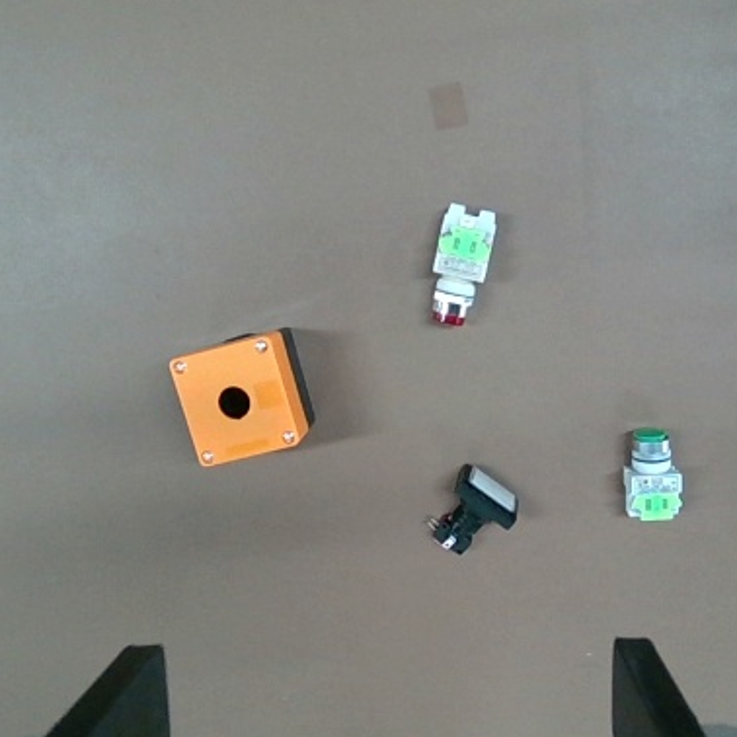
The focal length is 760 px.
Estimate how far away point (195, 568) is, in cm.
59.5
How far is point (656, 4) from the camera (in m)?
0.517
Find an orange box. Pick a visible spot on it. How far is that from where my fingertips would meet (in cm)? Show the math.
Where the fingertips would meet: at (395, 658), depth ~ 16.4 cm
Orange box: at (244, 394), depth ~ 51.7 cm
Ahead = object depth - fingertip depth = 51.7 - 16.4 = 35.3 cm
Right of the fingertips ~ -12.5 cm
Down from the fingertips ~ -4.7 cm
Straight-line distance = sqrt(ahead**2 + right**2 + down**2) = sqrt(35.3**2 + (-12.5)**2 + (-4.7)**2) = 37.7 cm
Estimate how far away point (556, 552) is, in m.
0.588
